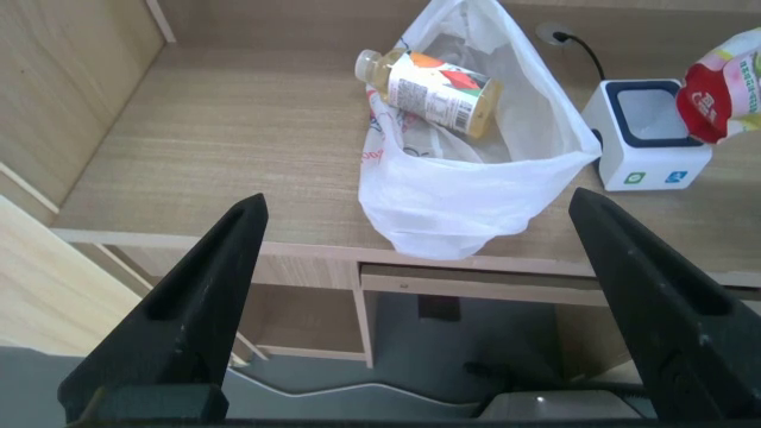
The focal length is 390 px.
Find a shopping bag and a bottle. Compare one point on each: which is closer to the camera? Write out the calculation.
Shopping bag: at (477, 178), depth ≈ 28.9 cm
Bottle: at (429, 88), depth ≈ 42.4 cm
Compare the depths: 28.9 < 42.4
Closer: shopping bag
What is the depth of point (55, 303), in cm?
59.5
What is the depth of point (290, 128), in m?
0.460
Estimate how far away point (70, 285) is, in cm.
52.5
